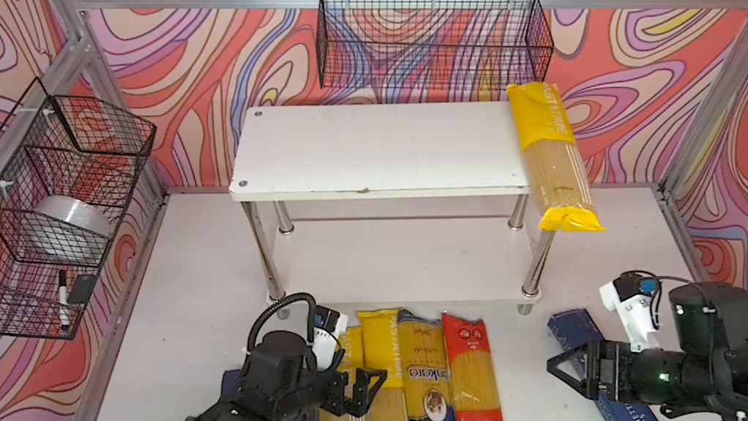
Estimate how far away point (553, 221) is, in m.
0.69
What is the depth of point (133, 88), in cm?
106.7
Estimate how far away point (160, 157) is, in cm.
119.5
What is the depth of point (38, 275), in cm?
75.8
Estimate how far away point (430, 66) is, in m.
1.06
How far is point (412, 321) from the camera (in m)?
0.98
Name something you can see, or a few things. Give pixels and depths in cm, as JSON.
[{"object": "silver tape roll", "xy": [66, 216], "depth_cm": 74.8}, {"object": "blue Ankara spaghetti bag", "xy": [431, 375], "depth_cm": 91.3}, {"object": "white two-tier shelf", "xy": [453, 150], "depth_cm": 80.2}]
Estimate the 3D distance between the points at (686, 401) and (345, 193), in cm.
47.8
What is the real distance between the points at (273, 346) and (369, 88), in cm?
62.1
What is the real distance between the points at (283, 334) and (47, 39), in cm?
65.0
